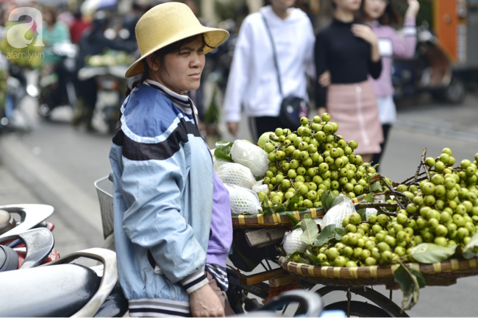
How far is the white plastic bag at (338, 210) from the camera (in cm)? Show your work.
Edge pixels: (343, 194), (322, 227)
Physical size ≈ 15.6 cm
Size in the image = √((343 - 322)² + (227 - 194)²) = 39 px
Focal length ≈ 1090 px
Distance = focal length · physical size / size in the image = 1090 · 15.6 / 39 = 436.0 cm
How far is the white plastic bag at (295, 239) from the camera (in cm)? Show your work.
Edge pixels: (296, 228), (303, 251)
Physical size ≈ 9.6 cm
Size in the image = √((303 - 296)² + (251 - 228)²) = 24 px
Distance = focal length · physical size / size in the image = 1090 · 9.6 / 24 = 436.0 cm
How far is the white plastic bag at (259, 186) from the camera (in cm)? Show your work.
Edge pixels: (251, 188), (268, 188)
Physical size ≈ 7.4 cm
Size in the image = 268 - 251 = 17 px
Distance = focal length · physical size / size in the image = 1090 · 7.4 / 17 = 474.5 cm
